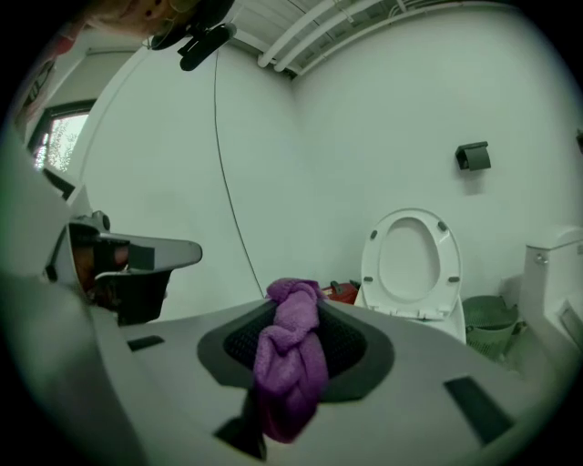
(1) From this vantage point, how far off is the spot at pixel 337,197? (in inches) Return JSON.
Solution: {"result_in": 38.7}
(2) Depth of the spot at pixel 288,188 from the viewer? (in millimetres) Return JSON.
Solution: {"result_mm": 965}
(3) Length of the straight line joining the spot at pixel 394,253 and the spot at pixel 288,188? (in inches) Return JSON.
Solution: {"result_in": 30.4}
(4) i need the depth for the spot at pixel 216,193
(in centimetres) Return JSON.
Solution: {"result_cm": 61.5}
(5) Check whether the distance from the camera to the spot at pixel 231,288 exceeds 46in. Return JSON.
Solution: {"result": false}
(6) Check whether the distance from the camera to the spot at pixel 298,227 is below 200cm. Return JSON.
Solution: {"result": true}
